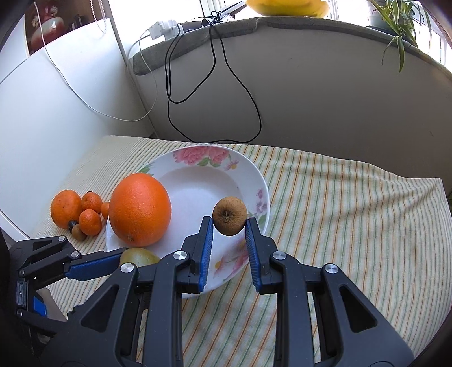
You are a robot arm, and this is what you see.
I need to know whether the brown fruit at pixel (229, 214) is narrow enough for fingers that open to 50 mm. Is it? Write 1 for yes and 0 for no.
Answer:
1
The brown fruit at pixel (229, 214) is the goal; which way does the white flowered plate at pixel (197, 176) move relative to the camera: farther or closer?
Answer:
Closer
